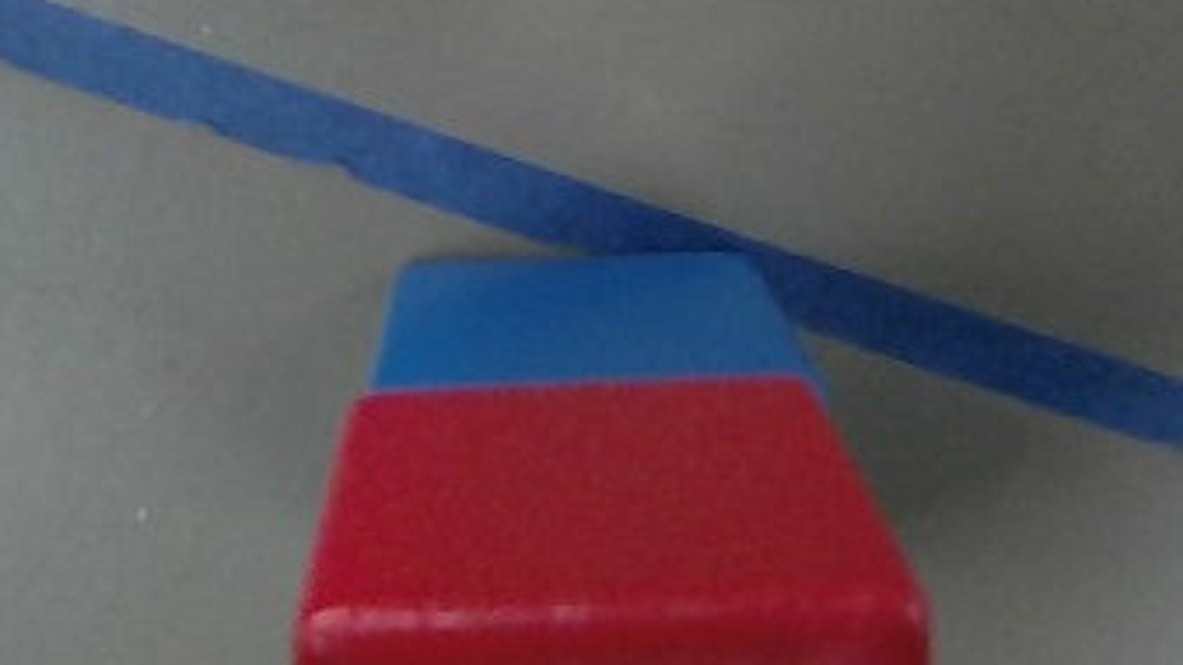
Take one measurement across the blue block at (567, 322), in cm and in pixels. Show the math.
Actual span ≈ 4.8 cm
Opposite edges: (386, 322), (785, 322)
Span in the image = 785 − 386 = 399 px
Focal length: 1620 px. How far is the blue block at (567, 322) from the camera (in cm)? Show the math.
Distance from the camera = focal length × actual span / span in the image = 1620 × 4.8 / 399 = 19.5 cm
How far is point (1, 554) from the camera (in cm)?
22.8
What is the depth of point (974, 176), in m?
0.22
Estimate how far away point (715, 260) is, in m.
0.21
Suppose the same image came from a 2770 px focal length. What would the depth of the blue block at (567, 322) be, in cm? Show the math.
Distance from the camera = focal length × actual span / span in the image = 2770 × 4.8 / 399 = 33.3 cm
